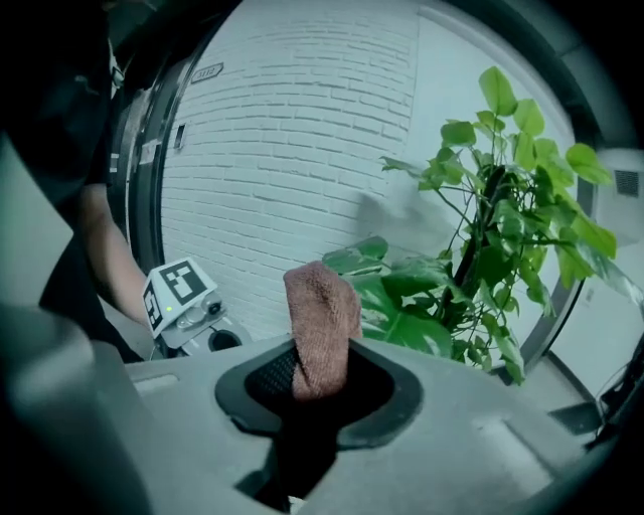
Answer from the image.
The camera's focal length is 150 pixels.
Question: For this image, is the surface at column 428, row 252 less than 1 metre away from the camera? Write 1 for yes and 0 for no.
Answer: 1

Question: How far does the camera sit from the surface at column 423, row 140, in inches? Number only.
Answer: 19.3

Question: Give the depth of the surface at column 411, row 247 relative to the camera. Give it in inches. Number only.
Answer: 25.0

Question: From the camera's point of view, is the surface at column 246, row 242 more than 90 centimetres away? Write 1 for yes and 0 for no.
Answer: 0

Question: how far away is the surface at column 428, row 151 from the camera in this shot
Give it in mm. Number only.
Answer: 502

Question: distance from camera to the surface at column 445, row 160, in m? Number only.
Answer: 0.331

